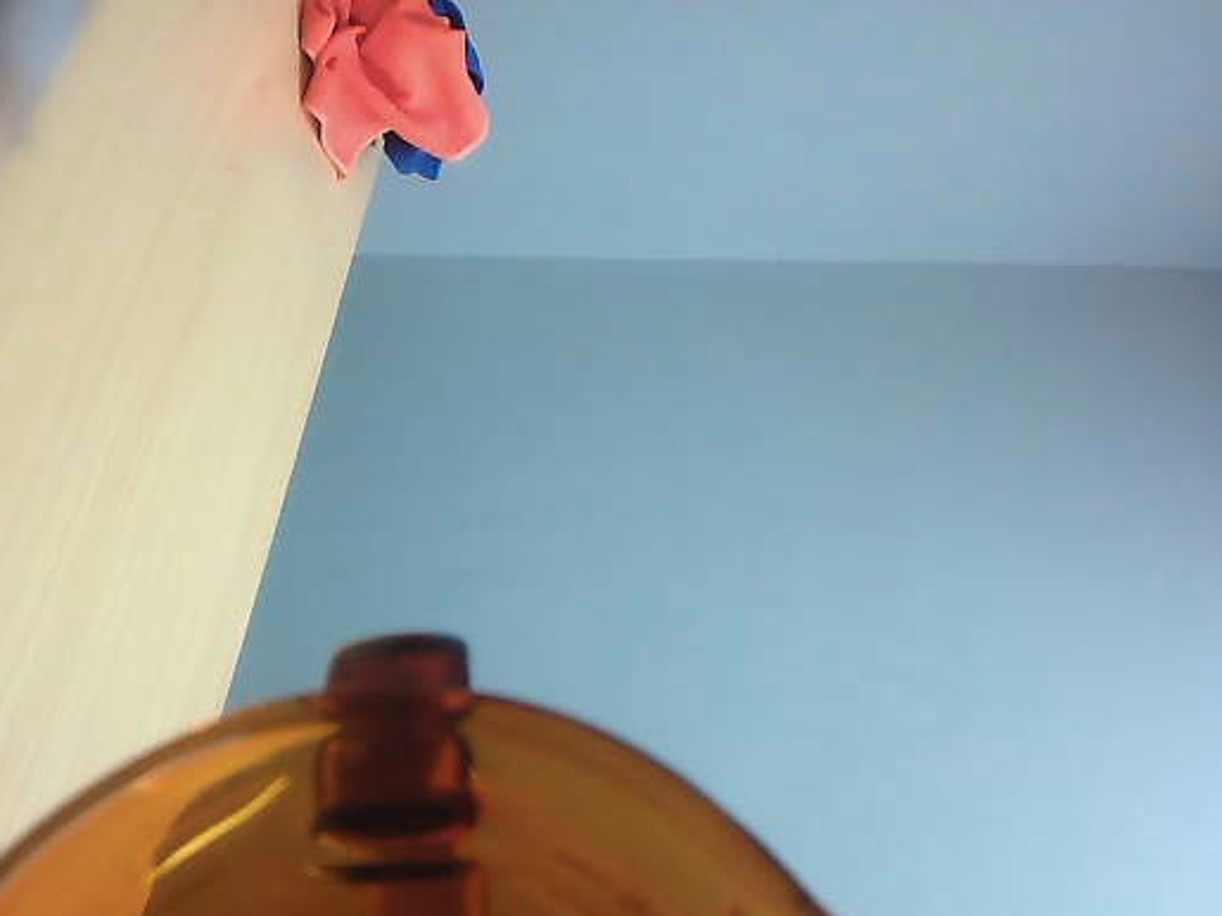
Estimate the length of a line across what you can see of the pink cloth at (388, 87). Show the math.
True span ≈ 12.4 cm
Opposite edges: (307, 87), (473, 87)
Apparent span = 473 - 307 = 166 px
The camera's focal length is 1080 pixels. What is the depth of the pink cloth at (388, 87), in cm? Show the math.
Depth = focal length · true span / apparent span = 1080 · 12.4 / 166 = 80.7 cm
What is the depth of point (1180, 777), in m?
1.727
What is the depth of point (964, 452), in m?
2.093
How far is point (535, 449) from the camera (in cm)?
214.5
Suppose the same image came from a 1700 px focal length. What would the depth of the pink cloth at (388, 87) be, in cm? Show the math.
Depth = focal length · true span / apparent span = 1700 · 12.4 / 166 = 127.0 cm
